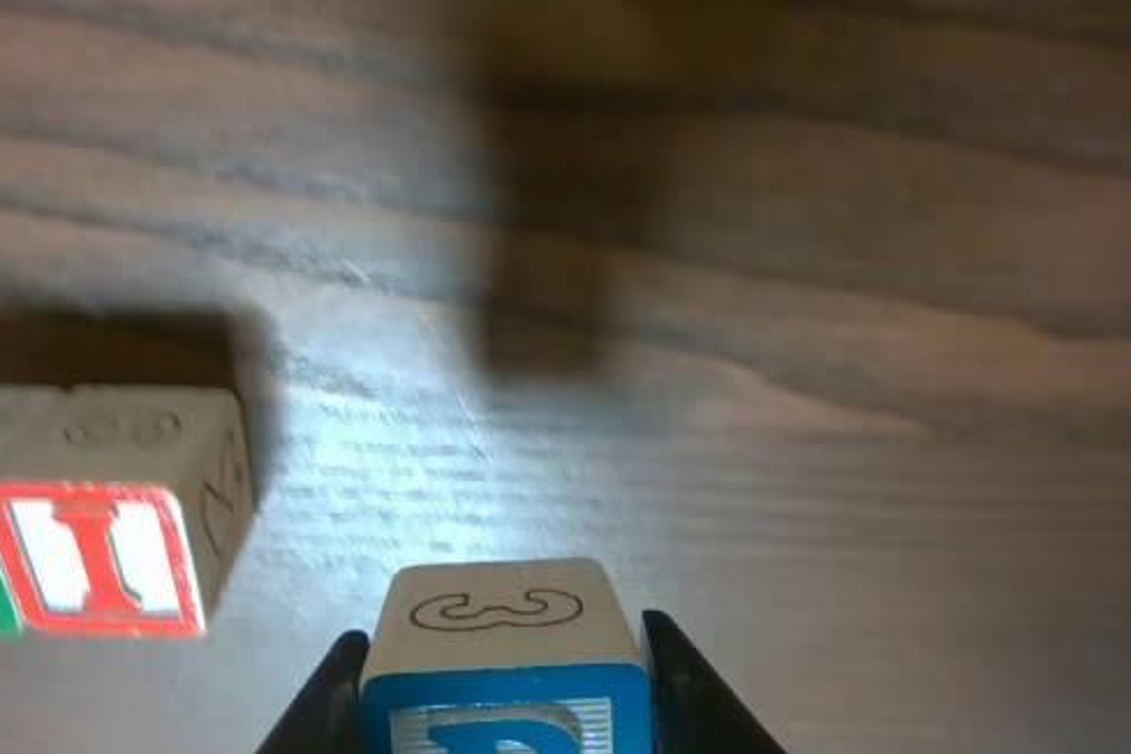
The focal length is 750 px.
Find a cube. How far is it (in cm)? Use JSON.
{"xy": [505, 697], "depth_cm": 7.6}
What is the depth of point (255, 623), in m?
0.161
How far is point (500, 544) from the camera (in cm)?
14.9
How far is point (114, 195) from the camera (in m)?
0.118
